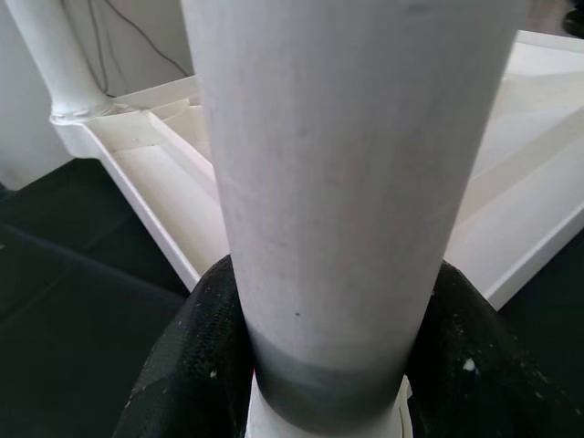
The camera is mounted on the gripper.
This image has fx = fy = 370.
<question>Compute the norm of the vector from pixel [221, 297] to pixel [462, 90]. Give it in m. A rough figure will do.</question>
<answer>About 0.05 meters</answer>
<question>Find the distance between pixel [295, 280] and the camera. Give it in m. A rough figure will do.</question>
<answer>About 0.06 meters</answer>
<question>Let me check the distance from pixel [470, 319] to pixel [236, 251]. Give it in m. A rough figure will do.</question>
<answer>About 0.04 meters</answer>
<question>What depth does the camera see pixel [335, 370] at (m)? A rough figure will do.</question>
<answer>About 0.06 meters</answer>
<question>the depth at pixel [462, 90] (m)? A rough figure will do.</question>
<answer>About 0.06 meters</answer>
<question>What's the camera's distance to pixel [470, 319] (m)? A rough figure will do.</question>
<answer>About 0.06 meters</answer>
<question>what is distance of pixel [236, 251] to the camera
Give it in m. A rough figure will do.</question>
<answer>About 0.06 meters</answer>
